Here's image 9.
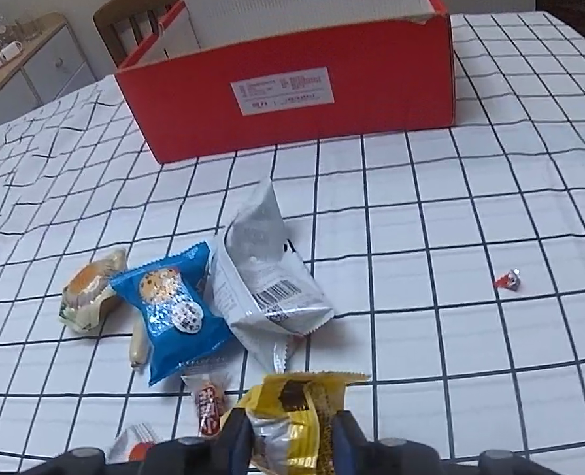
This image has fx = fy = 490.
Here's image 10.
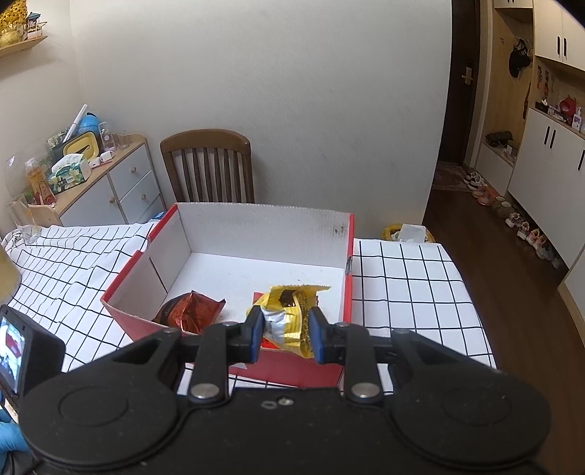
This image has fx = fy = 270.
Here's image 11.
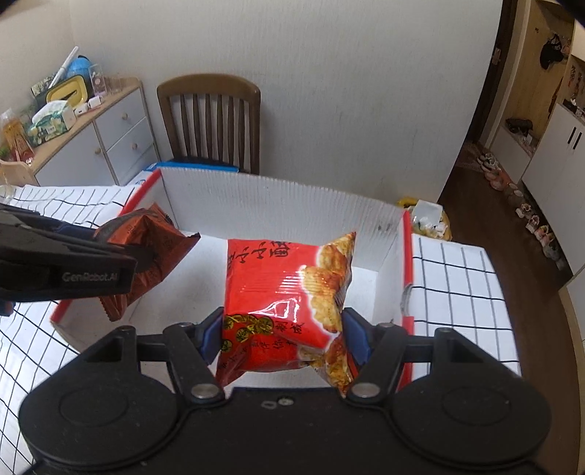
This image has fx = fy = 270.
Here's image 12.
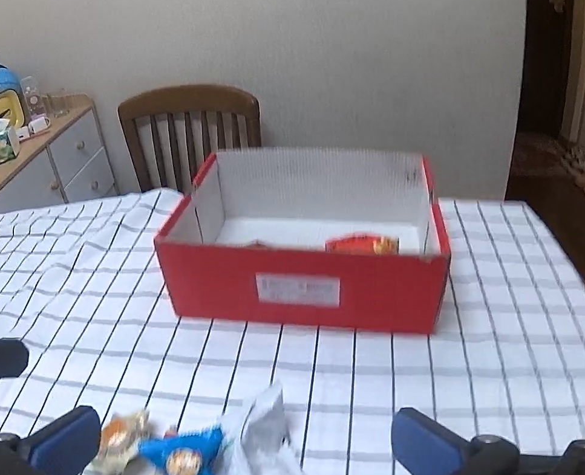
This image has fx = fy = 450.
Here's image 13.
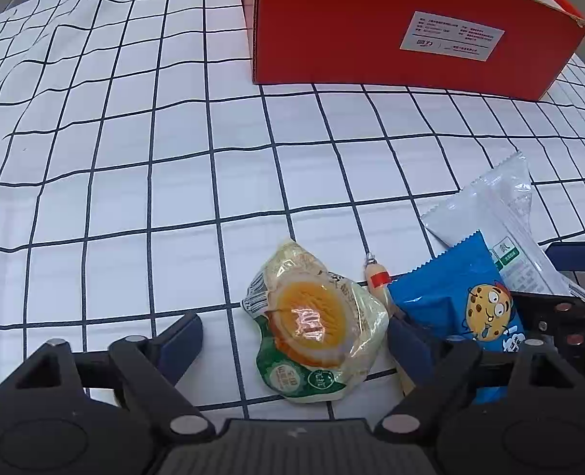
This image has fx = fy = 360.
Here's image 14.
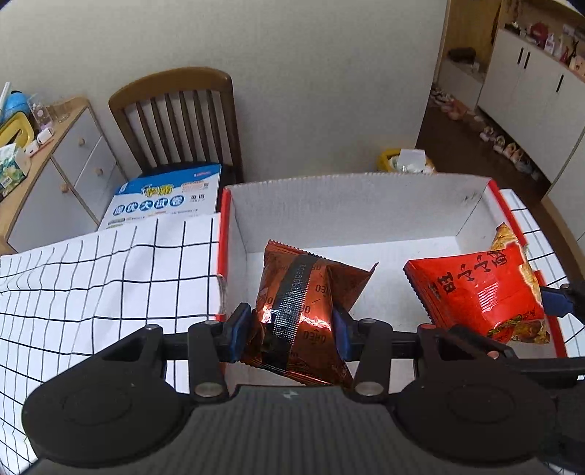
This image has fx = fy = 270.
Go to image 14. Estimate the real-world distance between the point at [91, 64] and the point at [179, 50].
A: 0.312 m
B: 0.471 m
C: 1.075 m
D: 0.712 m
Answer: A
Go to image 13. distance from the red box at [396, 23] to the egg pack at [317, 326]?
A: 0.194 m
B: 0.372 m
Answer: A
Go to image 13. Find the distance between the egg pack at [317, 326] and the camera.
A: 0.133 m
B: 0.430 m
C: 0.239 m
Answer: A
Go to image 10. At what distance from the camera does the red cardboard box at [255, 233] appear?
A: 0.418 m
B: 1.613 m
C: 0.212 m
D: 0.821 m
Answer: A
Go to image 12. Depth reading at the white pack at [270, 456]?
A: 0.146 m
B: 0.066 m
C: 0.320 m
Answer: C
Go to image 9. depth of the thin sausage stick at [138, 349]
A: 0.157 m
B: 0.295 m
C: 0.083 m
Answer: B
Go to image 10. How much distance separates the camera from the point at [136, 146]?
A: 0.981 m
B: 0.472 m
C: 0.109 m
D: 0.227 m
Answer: A
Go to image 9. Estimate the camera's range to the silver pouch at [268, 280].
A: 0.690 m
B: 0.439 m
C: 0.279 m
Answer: C
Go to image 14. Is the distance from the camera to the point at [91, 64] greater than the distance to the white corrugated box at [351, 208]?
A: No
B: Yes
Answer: B
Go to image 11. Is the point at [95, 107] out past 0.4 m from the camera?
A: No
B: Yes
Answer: B
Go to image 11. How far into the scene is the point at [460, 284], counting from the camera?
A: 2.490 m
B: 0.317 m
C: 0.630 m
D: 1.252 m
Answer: B
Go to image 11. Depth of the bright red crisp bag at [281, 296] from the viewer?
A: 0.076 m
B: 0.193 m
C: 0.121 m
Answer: C
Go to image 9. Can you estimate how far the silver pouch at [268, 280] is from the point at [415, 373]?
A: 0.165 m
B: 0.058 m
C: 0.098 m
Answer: C
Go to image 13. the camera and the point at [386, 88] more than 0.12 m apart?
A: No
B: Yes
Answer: B
